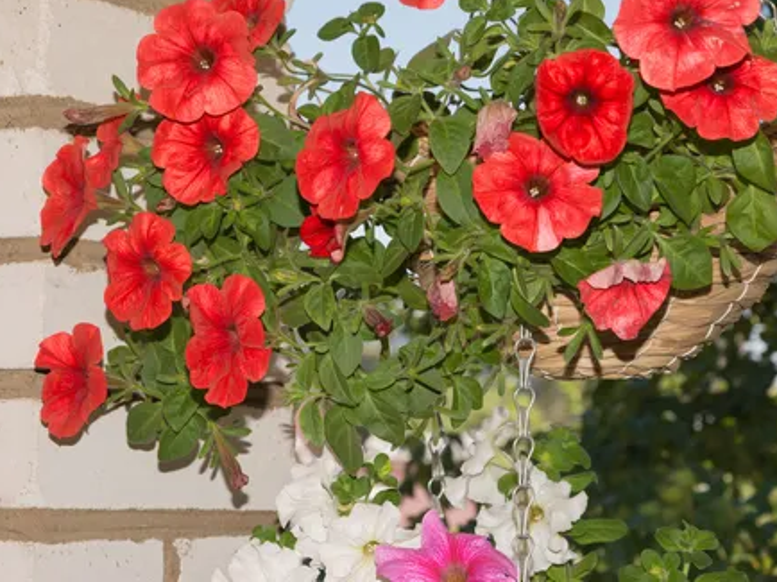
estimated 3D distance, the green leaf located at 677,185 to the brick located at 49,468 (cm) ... 39.6
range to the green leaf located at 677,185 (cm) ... 104.3
